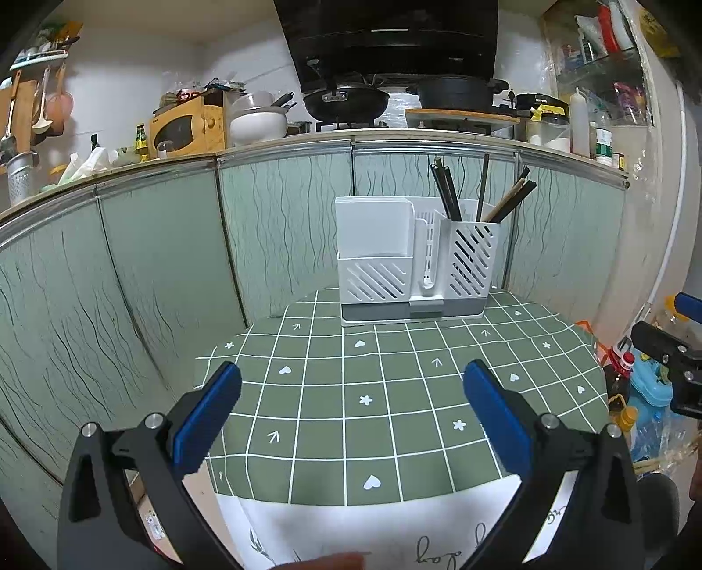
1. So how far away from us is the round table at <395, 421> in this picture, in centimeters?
25.8cm
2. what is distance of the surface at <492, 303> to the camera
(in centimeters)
45.9cm
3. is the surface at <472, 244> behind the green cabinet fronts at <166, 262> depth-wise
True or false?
false
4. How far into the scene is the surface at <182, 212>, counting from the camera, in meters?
0.641m
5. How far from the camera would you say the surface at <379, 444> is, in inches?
9.2in
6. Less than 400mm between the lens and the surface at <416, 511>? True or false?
true
